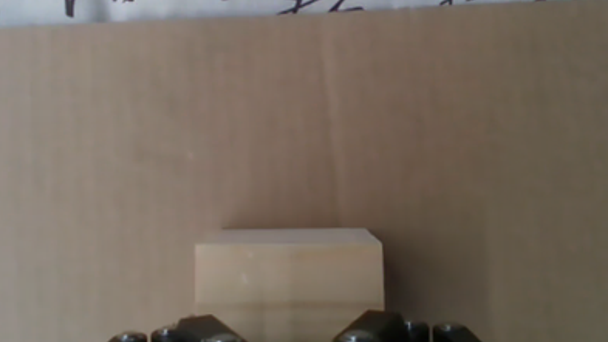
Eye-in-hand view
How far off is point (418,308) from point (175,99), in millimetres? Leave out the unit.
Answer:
132
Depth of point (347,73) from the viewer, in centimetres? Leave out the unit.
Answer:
29.5
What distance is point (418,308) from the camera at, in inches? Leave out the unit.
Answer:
11.4
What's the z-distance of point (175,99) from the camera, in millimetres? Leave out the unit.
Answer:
288
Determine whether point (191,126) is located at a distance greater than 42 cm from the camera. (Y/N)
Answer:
N
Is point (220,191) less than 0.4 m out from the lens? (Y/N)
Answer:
Y
